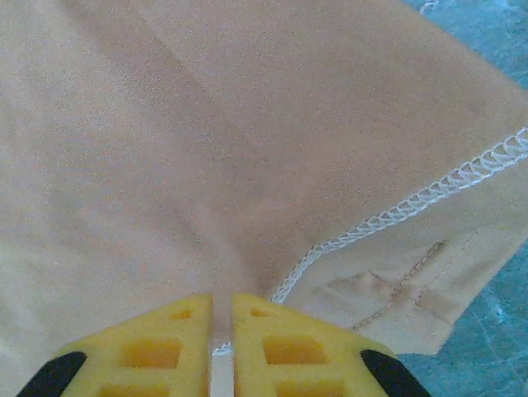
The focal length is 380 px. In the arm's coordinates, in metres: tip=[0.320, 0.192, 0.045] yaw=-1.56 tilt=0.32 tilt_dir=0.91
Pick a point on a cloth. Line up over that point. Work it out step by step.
Cloth: pixel (145, 118)
Spot straight below the gripper: (240, 266)
Offset right in the image ≈ -0.031 m
Offset up in the image ≈ 0.043 m
Image right, in the arm's axes = (cos(yaw), sin(yaw)) = (cos(-1.56), sin(-1.56)) = (0.011, -1.000)
Image up, in the arm's axes = (-sin(yaw), cos(yaw)) = (1.000, 0.011)
Move = offset right × image right + offset up × image up = -0.031 × (0.011, -1.000) + 0.043 × (1.000, 0.011) = (0.043, 0.031) m
Goal = tip + move = (0.320, 0.192) + (0.043, 0.031) = (0.363, 0.223) m
Distance to move = √(0.043² + 0.031²) = 0.053 m
Already lined up (within 0.02 m)? 0.053 ≥ 0.02, so no
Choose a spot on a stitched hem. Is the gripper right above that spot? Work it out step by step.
Stitched hem: pixel (509, 152)
Spot straight below the gripper: (240, 266)
Offset right in the image ≈ 0.062 m
Offset up in the image ≈ 0.039 m
Image right, in the arm's axes = (cos(yaw), sin(yaw)) = (cos(-1.56), sin(-1.56)) = (0.011, -1.000)
Image up, in the arm's axes = (-sin(yaw), cos(yaw)) = (1.000, 0.011)
Move = offset right × image right + offset up × image up = 0.062 × (0.011, -1.000) + 0.039 × (1.000, 0.011) = (0.040, -0.062) m
Goal = tip + move = (0.320, 0.192) + (0.040, -0.062) = (0.360, 0.130) m
Distance to move = √(0.040² + (-0.062)²) = 0.074 m
Lined up (within 0.02 m)? 0.074 ≥ 0.02, so no
